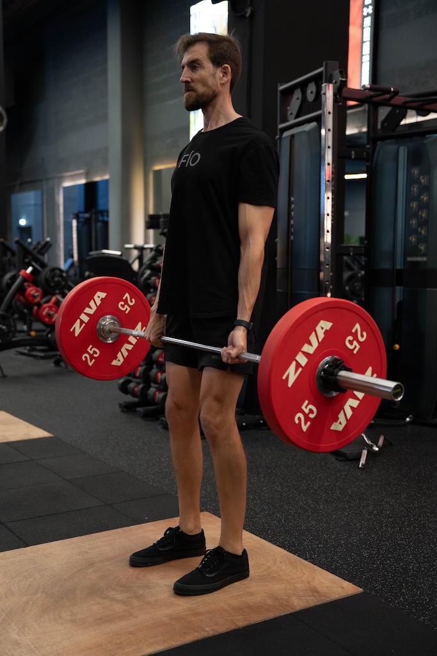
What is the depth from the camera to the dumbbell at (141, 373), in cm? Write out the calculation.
Edges: (129, 375), (149, 375)
True span parallel to the image plane ≈ 12.3 cm
Span in pixels = 149 − 129 = 20 px
Focal length ≈ 660 px
Depth = focal length × true span ÷ span in pixels = 660 × 12.3 ÷ 20 = 405.9 cm
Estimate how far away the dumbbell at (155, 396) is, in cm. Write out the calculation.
Edges: (147, 393), (165, 400)
True span parallel to the image plane ≈ 11.7 cm
Span in pixels = √((165 − 147)² + (400 − 393)²) = 19 px
Depth = focal length × true span ÷ span in pixels = 660 × 11.7 ÷ 19 = 406.4 cm
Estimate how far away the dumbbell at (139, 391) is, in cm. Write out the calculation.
Edges: (127, 389), (147, 393)
True span parallel to the image plane ≈ 12.3 cm
Span in pixels = √((147 − 127)² + (393 − 389)²) = 20 px
Depth = focal length × true span ÷ span in pixels = 660 × 12.3 ÷ 20 = 405.9 cm
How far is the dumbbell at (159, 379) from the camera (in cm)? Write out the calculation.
Edges: (159, 369), (162, 390)
True span parallel to the image plane ≈ 12.7 cm
Span in pixels = √((162 − 159)² + (390 − 369)²) = 21 px
Depth = focal length × true span ÷ span in pixels = 660 × 12.7 ÷ 21 = 399.1 cm
